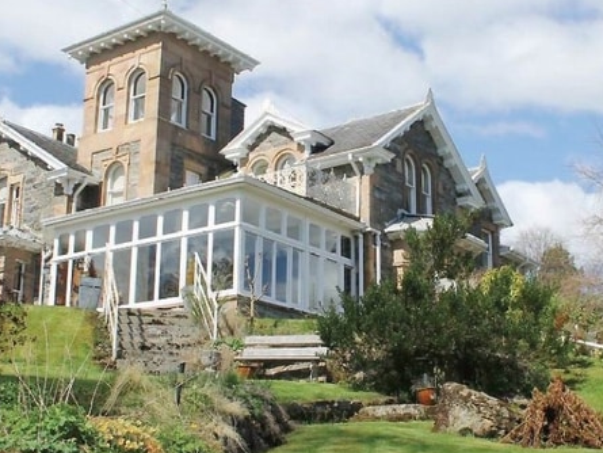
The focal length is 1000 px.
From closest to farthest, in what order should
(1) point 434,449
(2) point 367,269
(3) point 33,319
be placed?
(1) point 434,449 → (3) point 33,319 → (2) point 367,269

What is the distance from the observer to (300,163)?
29.6 m

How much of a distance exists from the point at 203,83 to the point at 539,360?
1815 cm

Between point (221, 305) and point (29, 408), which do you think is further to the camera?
point (221, 305)

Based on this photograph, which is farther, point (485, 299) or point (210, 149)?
point (210, 149)

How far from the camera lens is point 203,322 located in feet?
67.5

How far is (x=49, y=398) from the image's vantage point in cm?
898

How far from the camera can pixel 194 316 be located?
21.0 meters

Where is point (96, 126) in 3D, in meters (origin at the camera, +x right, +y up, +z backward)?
(-6.73, 3.28, -33.16)

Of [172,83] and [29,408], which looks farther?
[172,83]

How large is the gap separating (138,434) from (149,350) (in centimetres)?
1186

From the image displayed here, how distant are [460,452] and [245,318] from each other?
11.5 metres

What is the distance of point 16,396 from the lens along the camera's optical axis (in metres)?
9.04

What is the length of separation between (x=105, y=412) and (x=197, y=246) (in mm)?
16451

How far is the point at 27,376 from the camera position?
32.3ft

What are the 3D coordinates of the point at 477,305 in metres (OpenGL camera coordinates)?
(3.01, -1.35, -16.91)

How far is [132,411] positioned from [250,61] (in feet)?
84.7

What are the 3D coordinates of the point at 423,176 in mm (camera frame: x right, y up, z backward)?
(3936, 1596, -32031)

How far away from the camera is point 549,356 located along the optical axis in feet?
60.9

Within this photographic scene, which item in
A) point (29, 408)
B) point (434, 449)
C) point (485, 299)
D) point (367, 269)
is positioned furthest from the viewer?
point (367, 269)

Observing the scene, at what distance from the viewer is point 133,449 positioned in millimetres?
7823

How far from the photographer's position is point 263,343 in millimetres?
19219

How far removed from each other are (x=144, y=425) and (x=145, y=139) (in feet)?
75.7
